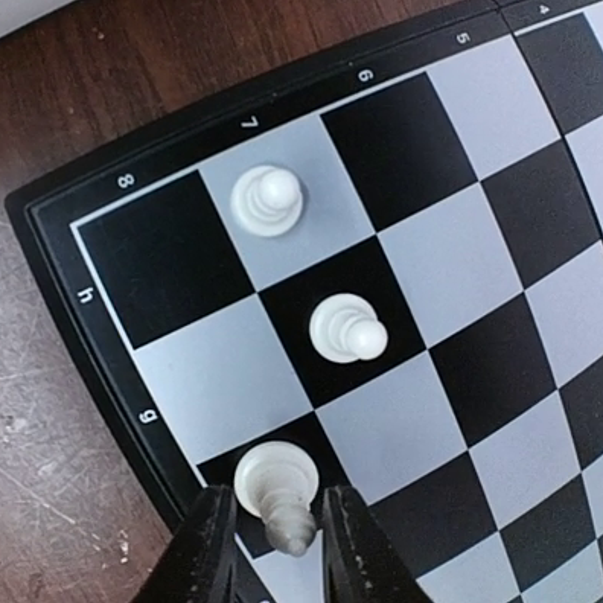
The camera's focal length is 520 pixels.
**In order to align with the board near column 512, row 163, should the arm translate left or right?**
I'd say right.

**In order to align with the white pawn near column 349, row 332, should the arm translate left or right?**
I'd say right.

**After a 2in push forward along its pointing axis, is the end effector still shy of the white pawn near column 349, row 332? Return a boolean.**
False

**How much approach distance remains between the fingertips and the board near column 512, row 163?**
0.061m or so.

